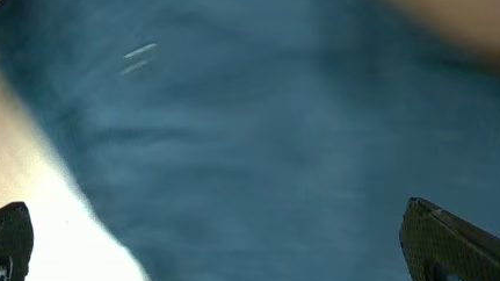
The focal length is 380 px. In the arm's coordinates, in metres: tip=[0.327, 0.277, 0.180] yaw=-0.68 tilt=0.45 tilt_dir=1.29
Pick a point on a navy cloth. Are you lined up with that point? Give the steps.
Navy cloth: pixel (252, 137)
Spot straight below the gripper: (261, 137)
Gap right in the picture ≈ -0.007 m
Gap up in the picture ≈ -0.001 m
Picture right, in the arm's axes = (cos(yaw), sin(yaw)) = (cos(-0.68), sin(-0.68)) = (0.778, -0.629)
Picture up, in the arm's axes = (-sin(yaw), cos(yaw)) = (0.629, 0.778)
Move = gap right × picture right + gap up × picture up = -0.007 × (0.778, -0.629) + (-0.001) × (0.629, 0.778) = (-0.006, 0.004) m
Target = tip + move = (0.327, 0.277) + (-0.006, 0.004) = (0.321, 0.281) m
Distance to move = √((-0.006)² + 0.004²) = 0.007 m
Lined up (within 0.02 m)? 0.007 < 0.02, so yes
